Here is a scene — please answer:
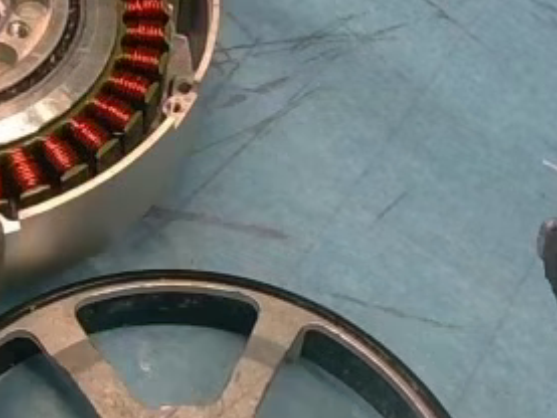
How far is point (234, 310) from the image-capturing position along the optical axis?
13.5 centimetres

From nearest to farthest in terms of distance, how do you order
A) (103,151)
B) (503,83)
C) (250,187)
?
(103,151), (250,187), (503,83)

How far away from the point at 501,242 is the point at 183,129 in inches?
2.86

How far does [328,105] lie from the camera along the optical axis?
170 millimetres

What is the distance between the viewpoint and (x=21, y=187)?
114 millimetres

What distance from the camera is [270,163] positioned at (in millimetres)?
160

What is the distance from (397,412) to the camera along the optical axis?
0.13 metres

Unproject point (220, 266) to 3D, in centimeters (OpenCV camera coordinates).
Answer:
(-1.1, 1.0, 14.7)

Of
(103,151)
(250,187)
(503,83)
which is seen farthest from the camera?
(503,83)

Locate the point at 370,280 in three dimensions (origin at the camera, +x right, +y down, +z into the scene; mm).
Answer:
(17, 13, 153)

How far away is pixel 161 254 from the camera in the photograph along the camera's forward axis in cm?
14.5

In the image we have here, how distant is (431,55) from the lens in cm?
18.4

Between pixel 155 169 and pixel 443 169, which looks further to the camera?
pixel 443 169

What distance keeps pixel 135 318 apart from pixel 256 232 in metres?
0.03

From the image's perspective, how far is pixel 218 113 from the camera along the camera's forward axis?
0.16 meters

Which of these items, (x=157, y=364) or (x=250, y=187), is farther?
(x=250, y=187)

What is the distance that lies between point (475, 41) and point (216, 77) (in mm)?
64

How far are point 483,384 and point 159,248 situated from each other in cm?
6.3

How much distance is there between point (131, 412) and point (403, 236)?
2.79 inches

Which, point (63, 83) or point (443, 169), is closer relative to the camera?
point (63, 83)

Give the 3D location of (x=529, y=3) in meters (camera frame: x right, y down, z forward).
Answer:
(0.061, -0.051, 0.201)

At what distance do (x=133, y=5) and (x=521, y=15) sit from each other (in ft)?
0.35

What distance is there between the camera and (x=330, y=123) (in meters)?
0.17
